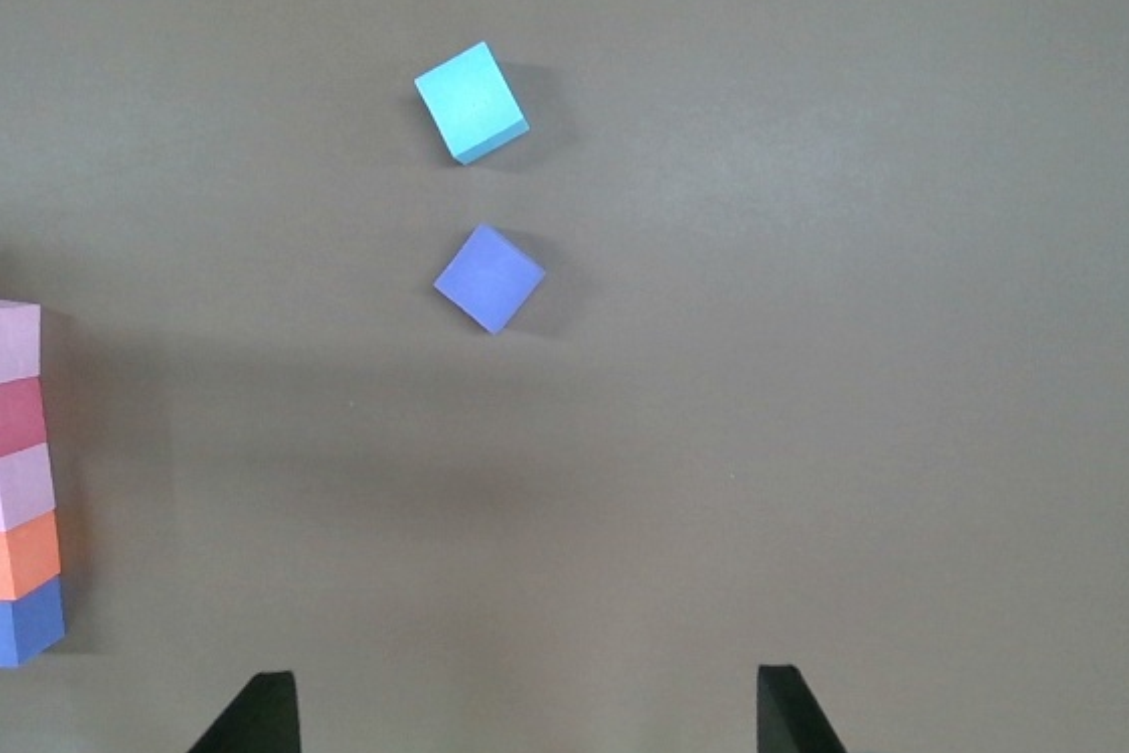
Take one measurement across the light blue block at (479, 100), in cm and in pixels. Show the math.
Actual span: about 5.8 cm
Opposite edges: (437, 123), (508, 85)
Span in the image = sqrt((508 - 437)^2 + (123 - 85)^2) = 81 px
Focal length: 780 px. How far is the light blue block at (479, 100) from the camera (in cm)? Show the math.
Distance = focal length * actual span / span in the image = 780 * 5.8 / 81 = 55.9 cm
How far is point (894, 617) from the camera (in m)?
0.689
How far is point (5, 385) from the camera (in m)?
0.627
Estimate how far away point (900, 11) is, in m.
0.594
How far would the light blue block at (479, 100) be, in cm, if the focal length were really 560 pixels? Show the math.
Distance = focal length * actual span / span in the image = 560 * 5.8 / 81 = 40.1 cm
